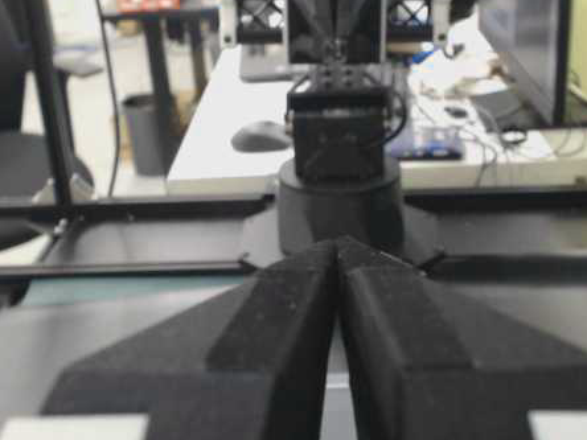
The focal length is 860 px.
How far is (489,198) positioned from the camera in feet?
3.00

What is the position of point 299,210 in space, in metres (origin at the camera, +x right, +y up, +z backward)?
(0.005, 0.008, -0.760)

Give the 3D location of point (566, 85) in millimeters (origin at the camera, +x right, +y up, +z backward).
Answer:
(332, 164, -1037)

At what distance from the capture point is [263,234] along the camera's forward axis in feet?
2.73

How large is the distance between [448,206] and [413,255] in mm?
153

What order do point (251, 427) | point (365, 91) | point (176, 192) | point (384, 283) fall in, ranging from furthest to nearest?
point (176, 192) > point (365, 91) > point (384, 283) > point (251, 427)

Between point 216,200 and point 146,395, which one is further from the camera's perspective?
point 216,200

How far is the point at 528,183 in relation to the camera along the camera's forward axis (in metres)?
1.12

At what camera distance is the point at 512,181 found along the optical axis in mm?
1123

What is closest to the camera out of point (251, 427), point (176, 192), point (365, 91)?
point (251, 427)

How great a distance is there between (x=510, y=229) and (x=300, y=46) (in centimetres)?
34.8

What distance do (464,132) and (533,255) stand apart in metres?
0.43

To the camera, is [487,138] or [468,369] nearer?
[468,369]

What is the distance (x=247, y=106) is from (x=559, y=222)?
1.958 feet

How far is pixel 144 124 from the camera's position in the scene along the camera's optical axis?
240.3cm

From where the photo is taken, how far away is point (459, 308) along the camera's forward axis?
106 millimetres

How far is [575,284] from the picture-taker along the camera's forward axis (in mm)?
759

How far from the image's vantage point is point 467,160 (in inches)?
44.29

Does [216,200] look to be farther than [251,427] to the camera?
Yes

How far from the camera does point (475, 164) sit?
3.642 ft

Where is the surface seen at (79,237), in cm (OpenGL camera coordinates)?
(-22.1, -1.8, -89.7)

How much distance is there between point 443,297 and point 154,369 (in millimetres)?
42

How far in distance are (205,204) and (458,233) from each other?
0.27 meters
